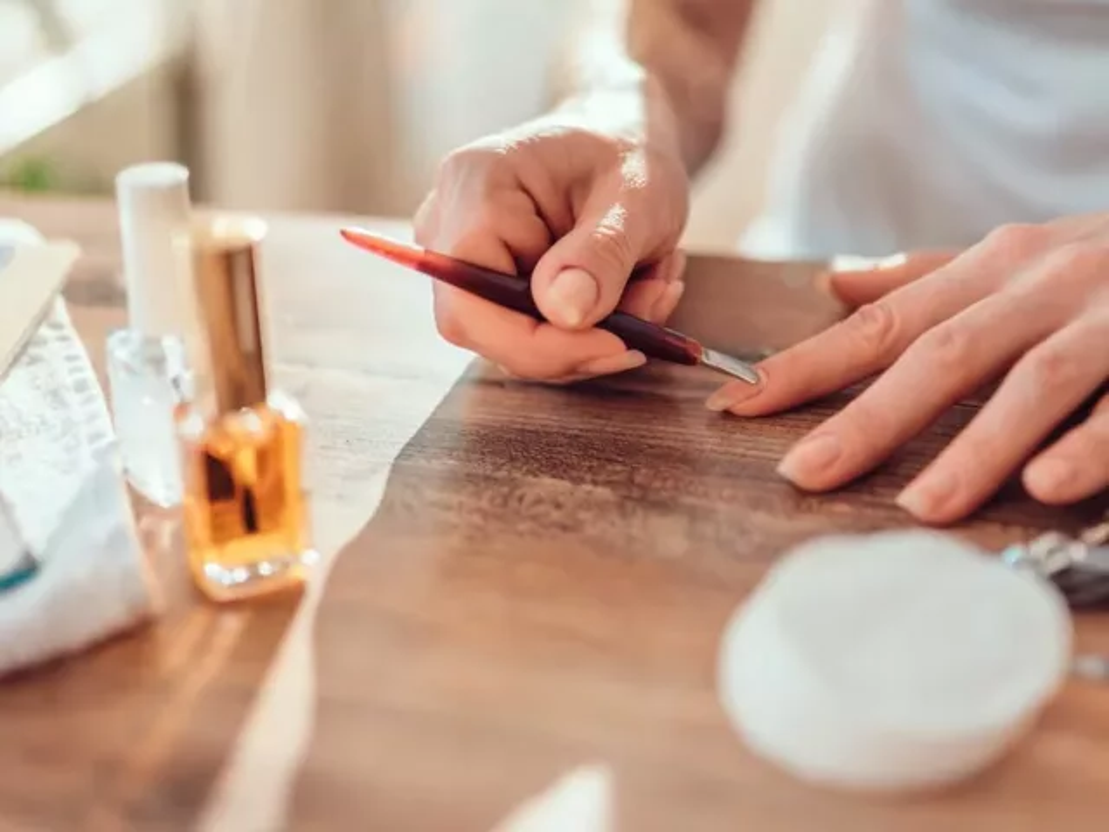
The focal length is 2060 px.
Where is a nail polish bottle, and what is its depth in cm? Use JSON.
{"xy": [241, 435], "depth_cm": 39.9}
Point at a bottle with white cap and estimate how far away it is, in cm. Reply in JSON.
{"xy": [153, 326], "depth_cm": 44.2}
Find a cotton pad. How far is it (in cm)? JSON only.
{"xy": [893, 659], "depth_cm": 35.5}
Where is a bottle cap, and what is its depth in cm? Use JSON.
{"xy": [229, 312], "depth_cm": 38.0}
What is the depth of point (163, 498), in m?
0.43
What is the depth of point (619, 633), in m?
0.39
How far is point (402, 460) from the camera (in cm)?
44.5
